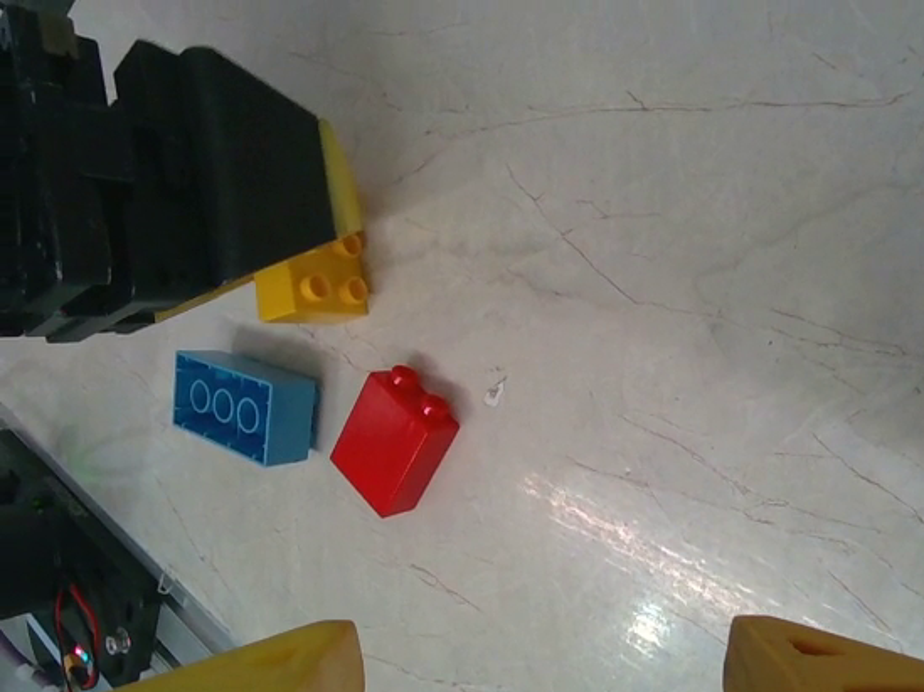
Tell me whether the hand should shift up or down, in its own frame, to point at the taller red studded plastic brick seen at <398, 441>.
Down
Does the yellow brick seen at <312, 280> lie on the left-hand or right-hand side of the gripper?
Left
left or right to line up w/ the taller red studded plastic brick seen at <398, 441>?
Left
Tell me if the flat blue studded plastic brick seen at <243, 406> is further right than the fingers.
No
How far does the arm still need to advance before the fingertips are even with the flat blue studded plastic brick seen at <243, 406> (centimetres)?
Approx. 15.4 cm
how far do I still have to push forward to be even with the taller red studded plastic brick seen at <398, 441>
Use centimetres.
Approx. 11.8 cm
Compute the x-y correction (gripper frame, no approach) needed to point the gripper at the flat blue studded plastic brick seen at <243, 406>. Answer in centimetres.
Left: 11.0 cm, down: 3.7 cm
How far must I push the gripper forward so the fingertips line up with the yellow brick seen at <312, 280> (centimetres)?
Approx. 14.8 cm
